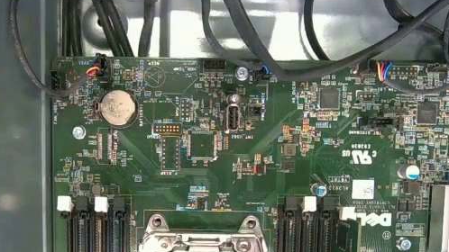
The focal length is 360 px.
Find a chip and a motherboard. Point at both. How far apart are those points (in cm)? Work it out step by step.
Chip: at (426, 113), depth ≈ 21.1 cm
Motherboard: at (315, 205), depth ≈ 19.7 cm
Offset across the image ≈ 9.0 cm
Depth offset = 21.1 − 19.7 = 1.4 cm
Total distance = √(offset across the image² + depth offset²) = √(9.0² + 1.4²) = 9.1 cm
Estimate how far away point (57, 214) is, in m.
0.215
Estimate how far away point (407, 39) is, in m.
0.221
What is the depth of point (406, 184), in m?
0.213
